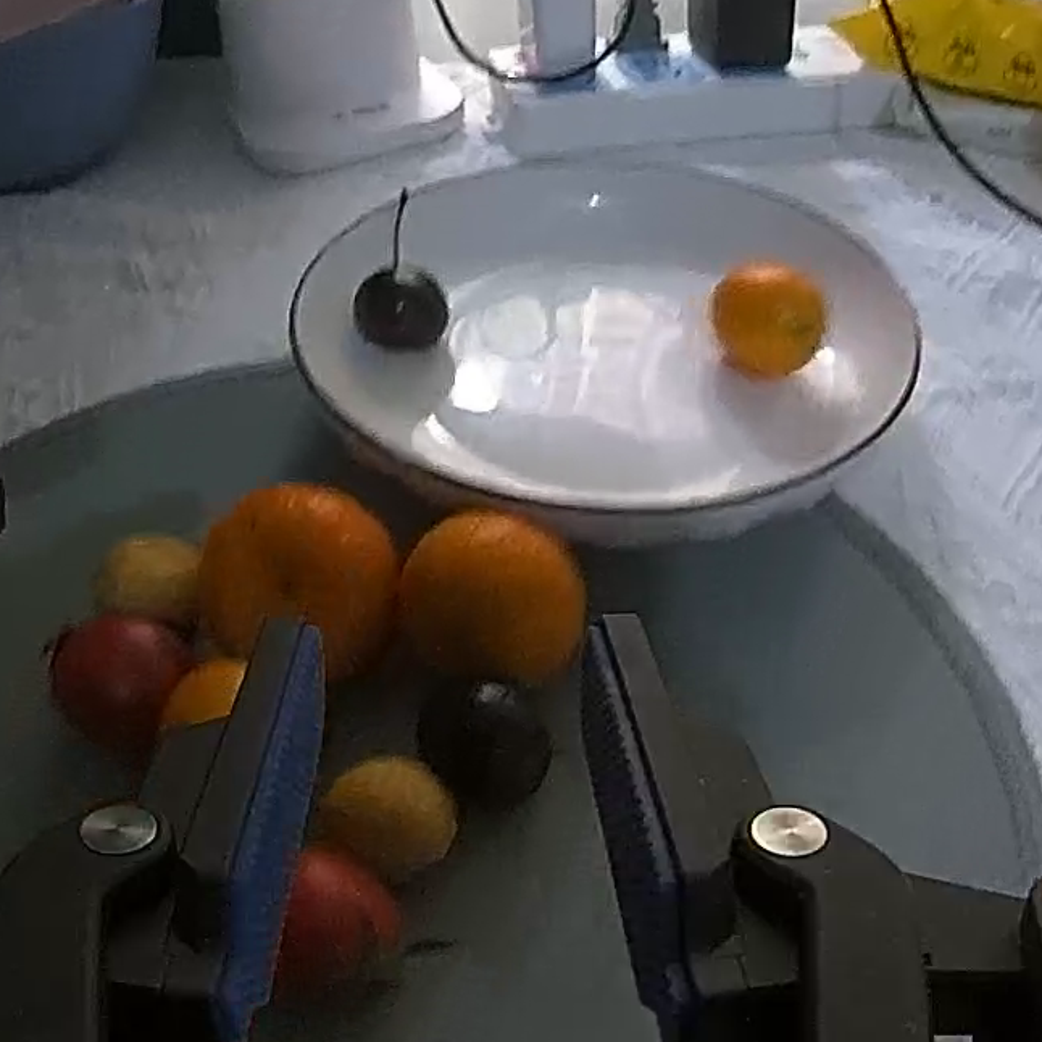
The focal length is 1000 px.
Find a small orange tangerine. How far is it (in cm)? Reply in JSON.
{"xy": [766, 316], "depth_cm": 26.7}
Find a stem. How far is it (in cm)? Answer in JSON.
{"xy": [397, 234], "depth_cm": 32.4}
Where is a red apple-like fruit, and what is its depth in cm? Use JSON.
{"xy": [118, 676], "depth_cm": 19.1}
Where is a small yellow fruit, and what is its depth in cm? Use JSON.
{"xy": [387, 813], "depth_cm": 17.0}
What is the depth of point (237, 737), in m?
0.10
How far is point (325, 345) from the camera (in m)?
0.27
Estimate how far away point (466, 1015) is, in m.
0.15
